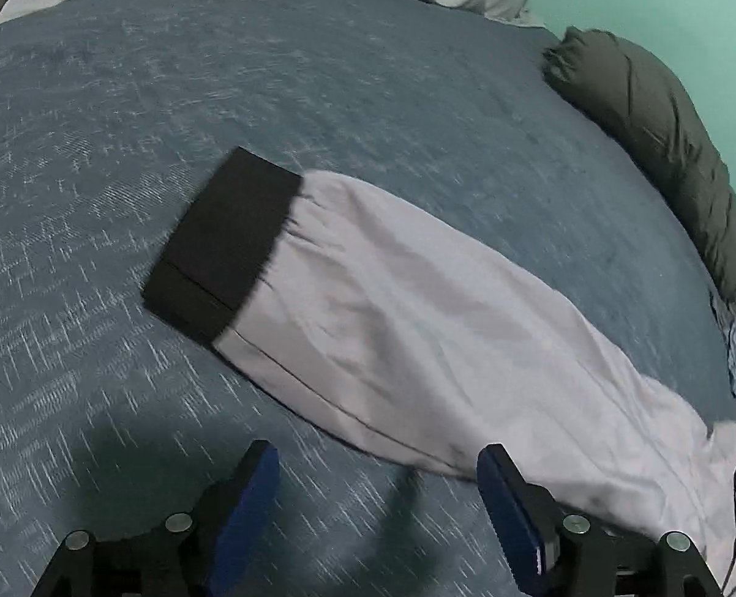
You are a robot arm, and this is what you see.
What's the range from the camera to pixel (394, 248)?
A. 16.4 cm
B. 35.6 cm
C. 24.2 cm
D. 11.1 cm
A.
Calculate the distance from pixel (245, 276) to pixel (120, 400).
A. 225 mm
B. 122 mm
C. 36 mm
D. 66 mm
D.
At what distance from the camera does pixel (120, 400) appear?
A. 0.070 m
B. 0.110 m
B.
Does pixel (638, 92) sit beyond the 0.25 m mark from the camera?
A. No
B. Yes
B.
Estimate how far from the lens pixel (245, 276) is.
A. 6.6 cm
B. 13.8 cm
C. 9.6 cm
B.
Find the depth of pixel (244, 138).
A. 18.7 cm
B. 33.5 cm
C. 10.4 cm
A.
